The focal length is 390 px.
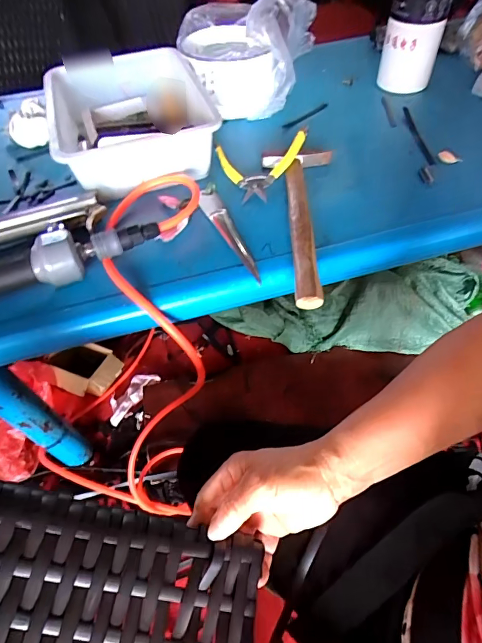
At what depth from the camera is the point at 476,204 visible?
481mm

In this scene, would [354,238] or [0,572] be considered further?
[354,238]

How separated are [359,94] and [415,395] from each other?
585 mm

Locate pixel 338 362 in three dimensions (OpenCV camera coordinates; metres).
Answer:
(0.224, 0.095, 0.906)

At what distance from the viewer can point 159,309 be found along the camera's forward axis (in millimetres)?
413

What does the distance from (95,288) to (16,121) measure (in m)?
0.376

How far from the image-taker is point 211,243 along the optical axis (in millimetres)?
466

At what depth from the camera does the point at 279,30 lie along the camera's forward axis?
56.4 centimetres

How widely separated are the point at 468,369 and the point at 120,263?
350mm

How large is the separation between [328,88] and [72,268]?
533mm

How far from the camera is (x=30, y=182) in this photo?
22.01 inches

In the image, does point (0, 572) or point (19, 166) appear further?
point (19, 166)

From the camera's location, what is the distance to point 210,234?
0.478 m

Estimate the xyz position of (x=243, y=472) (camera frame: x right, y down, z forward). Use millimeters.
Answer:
(2, 114, 294)

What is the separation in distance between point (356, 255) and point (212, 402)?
511 mm

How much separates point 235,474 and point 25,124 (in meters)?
0.611

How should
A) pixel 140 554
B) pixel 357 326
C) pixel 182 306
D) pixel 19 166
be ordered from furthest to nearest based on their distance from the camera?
pixel 357 326
pixel 19 166
pixel 182 306
pixel 140 554

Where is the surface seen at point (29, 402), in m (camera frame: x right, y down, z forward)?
(-0.329, 0.127, 0.610)

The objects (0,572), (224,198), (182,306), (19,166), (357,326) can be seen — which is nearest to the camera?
(0,572)

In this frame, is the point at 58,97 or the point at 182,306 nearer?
the point at 182,306

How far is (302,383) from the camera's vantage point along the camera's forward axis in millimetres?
877

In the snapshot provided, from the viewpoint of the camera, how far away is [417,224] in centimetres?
46.0

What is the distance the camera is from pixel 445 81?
26.43 inches
